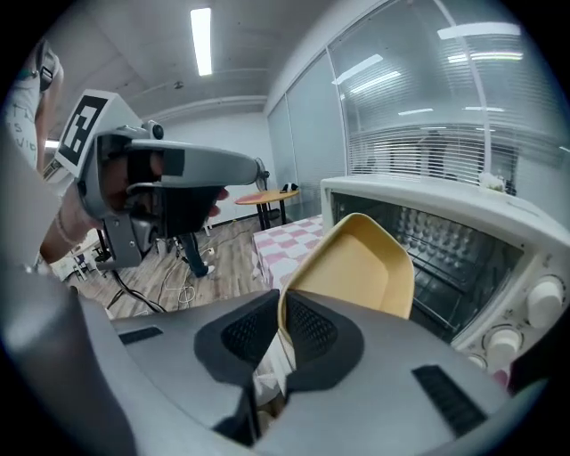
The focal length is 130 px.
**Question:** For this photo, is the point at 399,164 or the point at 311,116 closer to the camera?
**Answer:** The point at 399,164.

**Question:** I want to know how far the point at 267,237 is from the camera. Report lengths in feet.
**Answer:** Approximately 2.2 feet.

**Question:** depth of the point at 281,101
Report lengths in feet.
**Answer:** Approximately 5.9 feet.

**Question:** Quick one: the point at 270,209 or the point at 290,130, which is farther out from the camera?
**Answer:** The point at 270,209.

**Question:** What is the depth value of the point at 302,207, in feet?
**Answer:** Approximately 7.6 feet.

